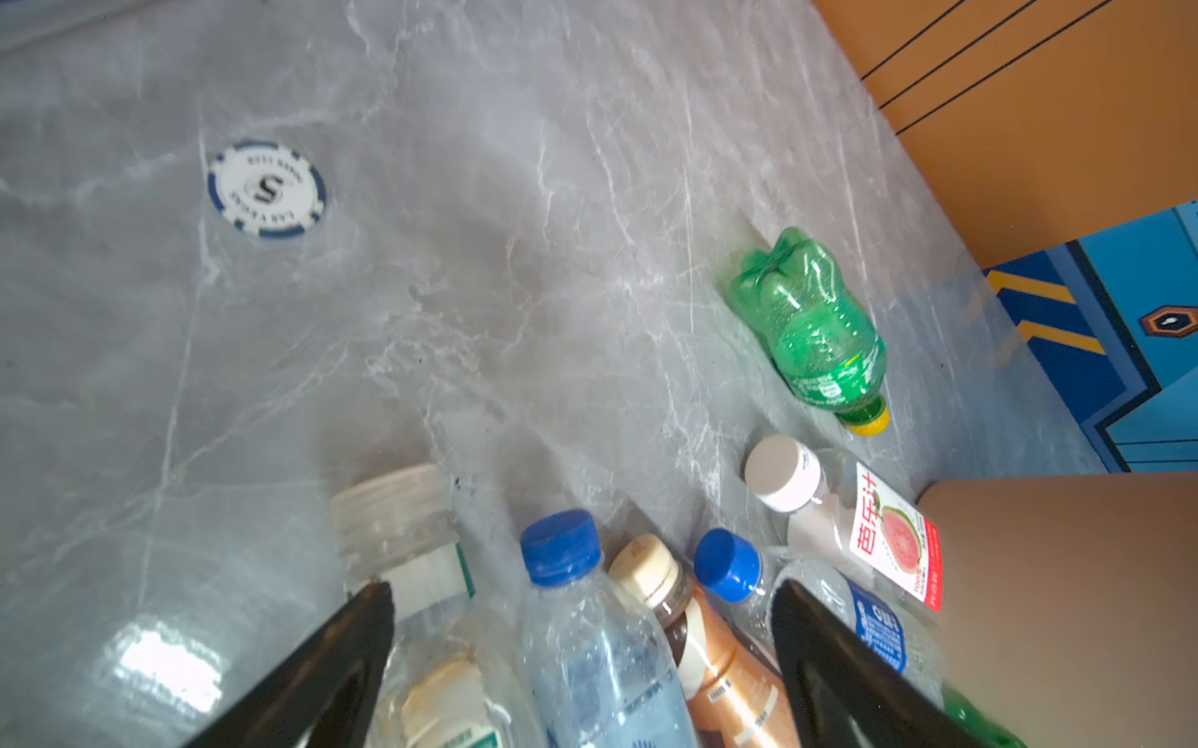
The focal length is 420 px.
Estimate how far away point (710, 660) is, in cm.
19.0
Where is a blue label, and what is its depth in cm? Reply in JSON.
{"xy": [880, 629], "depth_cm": 22.1}
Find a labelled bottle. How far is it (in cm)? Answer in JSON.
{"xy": [734, 692], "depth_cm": 18.5}
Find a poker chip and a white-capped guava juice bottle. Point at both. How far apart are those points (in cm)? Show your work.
Poker chip: at (268, 193), depth ≈ 17.6 cm
White-capped guava juice bottle: at (842, 518), depth ≈ 24.1 cm
Offset across the image ≈ 31.8 cm
Depth offset = 24.1 − 17.6 = 6.5 cm
Total distance = √(offset across the image² + depth offset²) = √(31.8² + 6.5²) = 32.5 cm
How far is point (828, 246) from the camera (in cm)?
37.1
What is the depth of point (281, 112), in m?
0.19
